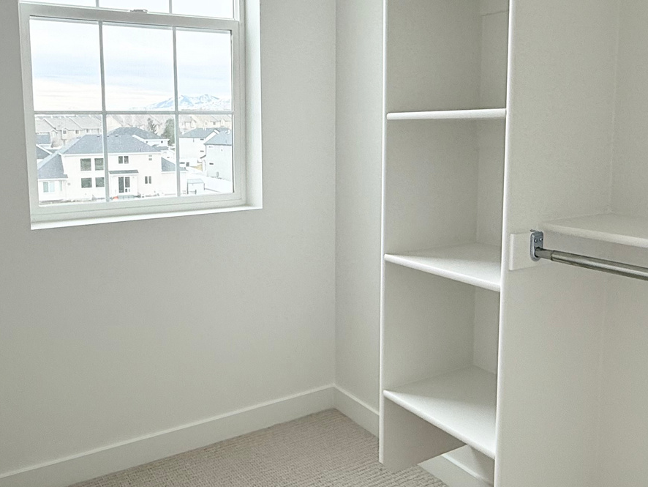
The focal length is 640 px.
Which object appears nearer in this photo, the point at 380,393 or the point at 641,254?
the point at 641,254

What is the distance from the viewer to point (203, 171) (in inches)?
103

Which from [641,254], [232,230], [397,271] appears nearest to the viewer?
[641,254]

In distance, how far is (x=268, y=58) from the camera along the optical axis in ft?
8.34

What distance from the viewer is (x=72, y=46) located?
2.24m

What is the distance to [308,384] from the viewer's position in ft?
9.53

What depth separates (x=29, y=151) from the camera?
7.12 feet

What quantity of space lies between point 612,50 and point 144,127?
64.5 inches

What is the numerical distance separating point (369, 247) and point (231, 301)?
0.61 metres

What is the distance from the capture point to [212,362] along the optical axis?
2623 millimetres

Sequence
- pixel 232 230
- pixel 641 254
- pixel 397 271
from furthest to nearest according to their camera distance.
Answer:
1. pixel 232 230
2. pixel 397 271
3. pixel 641 254

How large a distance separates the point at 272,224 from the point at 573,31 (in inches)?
56.7

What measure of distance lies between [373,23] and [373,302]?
113 centimetres

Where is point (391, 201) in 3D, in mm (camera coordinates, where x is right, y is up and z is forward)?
(205, 139, 2025)

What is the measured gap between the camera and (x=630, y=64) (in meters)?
1.68

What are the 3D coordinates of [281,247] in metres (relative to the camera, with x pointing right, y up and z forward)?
(-0.19, -0.01, 2.73)

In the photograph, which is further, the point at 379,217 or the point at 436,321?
the point at 379,217

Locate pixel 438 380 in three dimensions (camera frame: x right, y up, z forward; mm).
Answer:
(367, -439, 2193)

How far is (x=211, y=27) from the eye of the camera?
251 cm

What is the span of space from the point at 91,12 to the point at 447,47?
129cm

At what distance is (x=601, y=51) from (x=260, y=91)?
4.35ft

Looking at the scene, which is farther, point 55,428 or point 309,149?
point 309,149

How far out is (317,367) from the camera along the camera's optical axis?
9.58 feet
